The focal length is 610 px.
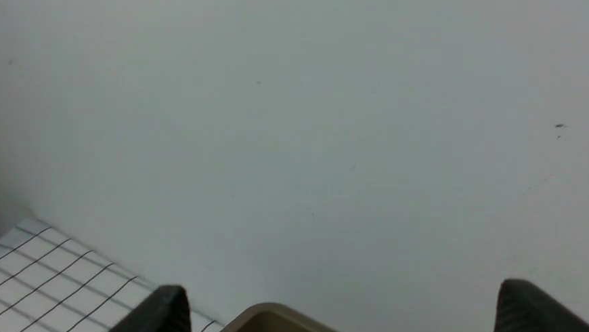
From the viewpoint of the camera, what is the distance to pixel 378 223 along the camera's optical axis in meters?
0.525

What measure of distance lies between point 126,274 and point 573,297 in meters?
0.639

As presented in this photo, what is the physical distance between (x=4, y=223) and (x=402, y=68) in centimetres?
86.3

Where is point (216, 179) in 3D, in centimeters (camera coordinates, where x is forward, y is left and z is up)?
(64.1, 8.0, -1.4)

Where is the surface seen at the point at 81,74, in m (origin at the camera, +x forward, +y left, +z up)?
(0.705, 0.238, 0.103)

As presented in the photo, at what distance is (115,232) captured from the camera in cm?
84.0

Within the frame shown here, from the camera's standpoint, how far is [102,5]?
2.043 feet

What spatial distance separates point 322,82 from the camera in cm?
48.9

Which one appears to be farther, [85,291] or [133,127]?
[85,291]

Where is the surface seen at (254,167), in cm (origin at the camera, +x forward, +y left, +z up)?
(59.4, 3.9, -0.1)

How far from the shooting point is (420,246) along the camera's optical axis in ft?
1.661

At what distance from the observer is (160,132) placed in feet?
2.173

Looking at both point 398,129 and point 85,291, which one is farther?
point 85,291

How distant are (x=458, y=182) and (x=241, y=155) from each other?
227 mm

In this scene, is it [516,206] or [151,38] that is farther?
[151,38]

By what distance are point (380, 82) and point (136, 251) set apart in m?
0.497

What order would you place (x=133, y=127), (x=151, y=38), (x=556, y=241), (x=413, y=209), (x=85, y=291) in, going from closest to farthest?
(x=556, y=241), (x=413, y=209), (x=151, y=38), (x=133, y=127), (x=85, y=291)

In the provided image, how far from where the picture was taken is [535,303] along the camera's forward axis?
0.102 meters

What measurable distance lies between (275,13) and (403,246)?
22.0 cm

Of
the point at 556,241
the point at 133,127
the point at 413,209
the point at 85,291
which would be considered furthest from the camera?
the point at 85,291

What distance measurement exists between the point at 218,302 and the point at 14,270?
345 millimetres

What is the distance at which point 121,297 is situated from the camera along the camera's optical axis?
2.803 feet

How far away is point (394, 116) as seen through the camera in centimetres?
46.1
